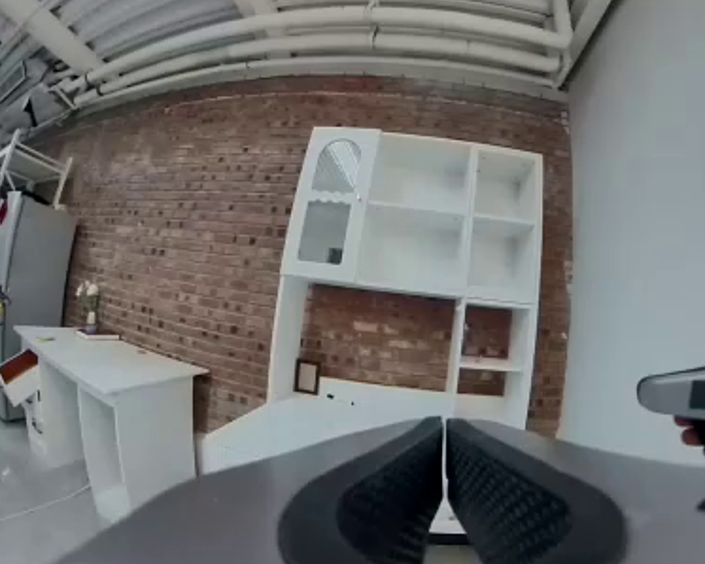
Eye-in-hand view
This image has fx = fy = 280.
1. Tell me which of the spot at column 208, row 313 and the spot at column 484, row 341 is more distant from the lens. Tell me briefly.
The spot at column 208, row 313 is deeper.
2. Let me know the depth of the spot at column 507, row 305. Roughly is fine. Tell me briefly.
The spot at column 507, row 305 sits about 0.9 metres away.
3. Could you tell me how far apart the spot at column 208, row 313 and the spot at column 507, row 305 really are? Roughly is fine. Tell me briefly.
Best guess: 1.5 metres.
4. I'd like the distance from the camera to the spot at column 265, row 290. Roughly is fine. Tell me briefly.
About 1.5 metres from the camera.
5. What's the as-the-crow-flies distance from the spot at column 210, row 269 to the spot at column 579, row 93? Roughly is fine. Tell me briefly.
Roughly 2.3 metres.
6. Camera-to-spot at column 579, row 93 range? Roughly is fine. Tell me briefly.
I'd say 1.1 metres.
7. camera to the spot at column 210, row 269 distance pls
Roughly is fine. Tell me briefly.
1.6 metres.
8. Compute the depth of the spot at column 254, row 36 in camera coordinates. Roughly is fine. Tell me briefly.
1.5 metres or so.
